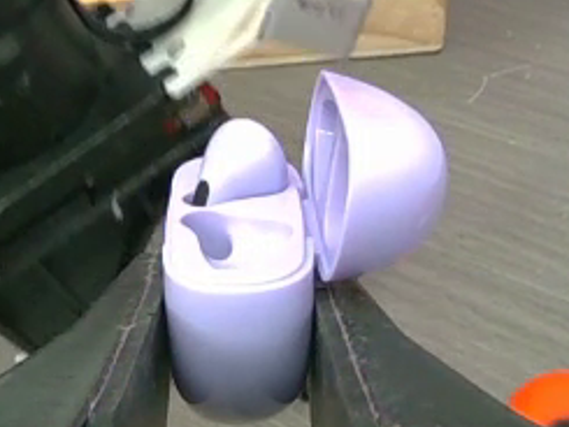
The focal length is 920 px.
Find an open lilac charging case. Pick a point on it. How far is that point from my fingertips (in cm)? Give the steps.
Where the fingertips would meet: at (238, 280), depth ≈ 14.9 cm
Open lilac charging case: at (233, 265), depth ≈ 11.8 cm
Forward = object depth − fingertip depth = 11.8 − 14.9 = -3.1 cm
Right of the fingertips ≈ 0.0 cm
Down from the fingertips ≈ -0.6 cm
Straight-line distance = √(forward² + right² + down²) = √((-3.1)² + 0.0² + (-0.6)²) = 3.2 cm
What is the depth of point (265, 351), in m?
0.12
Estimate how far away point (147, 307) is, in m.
0.12
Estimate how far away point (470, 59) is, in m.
0.53
